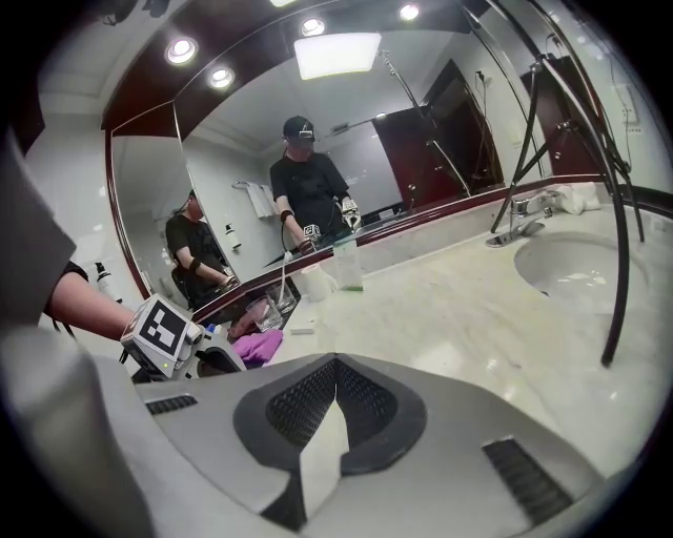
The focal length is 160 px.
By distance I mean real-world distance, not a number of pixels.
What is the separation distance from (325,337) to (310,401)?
261 millimetres

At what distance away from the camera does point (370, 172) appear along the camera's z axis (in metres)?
2.18

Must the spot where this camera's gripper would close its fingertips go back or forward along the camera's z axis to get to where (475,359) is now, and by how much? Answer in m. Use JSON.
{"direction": "forward", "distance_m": 0.042}

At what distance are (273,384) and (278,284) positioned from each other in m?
0.52

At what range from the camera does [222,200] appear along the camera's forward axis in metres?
0.95

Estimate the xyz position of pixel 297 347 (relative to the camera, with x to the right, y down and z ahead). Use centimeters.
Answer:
(-9.2, 16.5, 32.5)

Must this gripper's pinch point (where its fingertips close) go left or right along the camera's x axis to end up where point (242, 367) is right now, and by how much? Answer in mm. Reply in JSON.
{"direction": "left", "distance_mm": 164}

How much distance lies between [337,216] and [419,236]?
750 millimetres

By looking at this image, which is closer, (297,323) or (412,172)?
(297,323)

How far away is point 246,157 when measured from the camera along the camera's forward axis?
1344mm

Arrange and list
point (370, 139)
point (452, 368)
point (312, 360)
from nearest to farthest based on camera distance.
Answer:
1. point (312, 360)
2. point (452, 368)
3. point (370, 139)

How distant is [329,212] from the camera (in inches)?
42.67

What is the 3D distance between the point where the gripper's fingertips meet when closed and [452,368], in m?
0.17

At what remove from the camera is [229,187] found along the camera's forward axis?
3.434ft

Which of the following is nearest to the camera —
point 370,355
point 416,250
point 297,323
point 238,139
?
point 370,355

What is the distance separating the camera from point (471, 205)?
0.40m

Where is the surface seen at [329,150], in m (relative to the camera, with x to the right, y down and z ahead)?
(-0.143, -1.874, 2.076)

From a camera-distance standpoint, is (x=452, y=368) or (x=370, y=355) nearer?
(x=452, y=368)

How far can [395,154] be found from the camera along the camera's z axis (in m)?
1.42

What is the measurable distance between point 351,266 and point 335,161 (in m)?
2.40

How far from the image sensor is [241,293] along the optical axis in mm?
596

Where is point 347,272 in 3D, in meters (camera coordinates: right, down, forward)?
(0.025, 0.000, 0.460)

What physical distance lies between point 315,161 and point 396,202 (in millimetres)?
1774

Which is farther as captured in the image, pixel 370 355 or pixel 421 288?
pixel 421 288

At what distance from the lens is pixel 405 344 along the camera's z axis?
0.748 feet

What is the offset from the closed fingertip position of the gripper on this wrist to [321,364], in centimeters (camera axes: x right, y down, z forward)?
(-0.3, 0.1, -2.1)

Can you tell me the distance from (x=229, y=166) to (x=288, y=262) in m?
1.32
